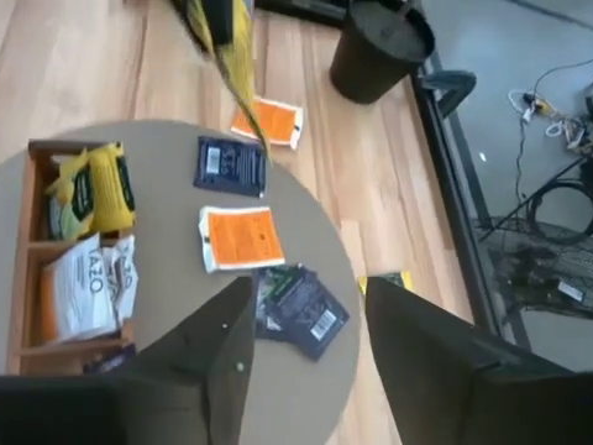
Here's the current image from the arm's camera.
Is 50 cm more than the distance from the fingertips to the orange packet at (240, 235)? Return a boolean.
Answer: True
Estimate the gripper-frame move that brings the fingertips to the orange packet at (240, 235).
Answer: Left by 4.7 cm, down by 9.4 cm, forward by 27.4 cm
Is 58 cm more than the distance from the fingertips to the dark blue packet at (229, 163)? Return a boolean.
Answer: True
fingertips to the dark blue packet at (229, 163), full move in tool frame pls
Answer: Left by 6.3 cm, down by 3.4 cm, forward by 33.1 cm
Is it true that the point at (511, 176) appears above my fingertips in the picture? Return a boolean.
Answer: True
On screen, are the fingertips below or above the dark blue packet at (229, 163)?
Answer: Below
